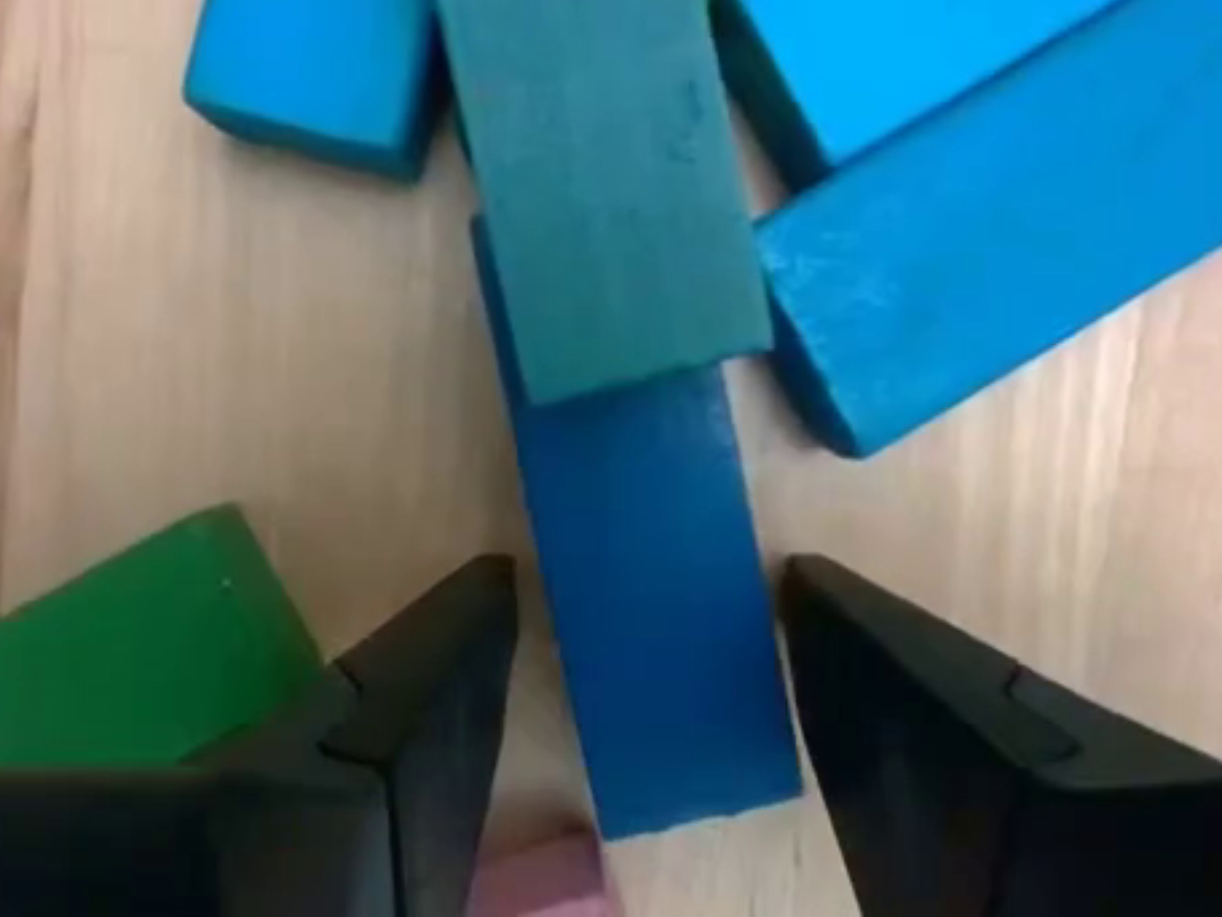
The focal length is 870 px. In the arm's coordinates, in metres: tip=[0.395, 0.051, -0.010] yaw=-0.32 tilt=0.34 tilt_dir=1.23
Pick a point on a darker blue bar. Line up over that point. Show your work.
Darker blue bar: pixel (660, 596)
Spot straight below the gripper: (650, 585)
Offset right in the image ≈ -0.001 m
Offset up in the image ≈ 0.002 m
Image right, in the arm's axes = (cos(yaw), sin(yaw)) = (cos(-0.32), sin(-0.32)) = (0.949, -0.315)
Image up, in the arm's axes = (-sin(yaw), cos(yaw)) = (0.315, 0.949)
Move = offset right × image right + offset up × image up = -0.001 × (0.949, -0.315) + 0.002 × (0.315, 0.949) = (0.000, 0.002) m
Goal = tip + move = (0.395, 0.051) + (0.000, 0.002) = (0.395, 0.053) m
Length of the move = √(0.000² + 0.002²) = 0.002 m
Already lined up (within 0.02 m)? 0.002 < 0.02, so yes
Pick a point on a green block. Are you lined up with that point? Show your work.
Green block: pixel (79, 663)
Spot straight below the gripper: (650, 585)
Offset right in the image ≈ -0.061 m
Offset up in the image ≈ -0.004 m
Image right, in the arm's axes = (cos(yaw), sin(yaw)) = (cos(-0.32), sin(-0.32)) = (0.949, -0.315)
Image up, in the arm's axes = (-sin(yaw), cos(yaw)) = (0.315, 0.949)
Move = offset right × image right + offset up × image up = -0.061 × (0.949, -0.315) + (-0.004) × (0.315, 0.949) = (-0.059, 0.015) m
Goal = tip + move = (0.395, 0.051) + (-0.059, 0.015) = (0.336, 0.066) m
Length of the move = √((-0.059)² + 0.015²) = 0.061 m
Lined up (within 0.02 m)? 0.061 ≥ 0.02, so no
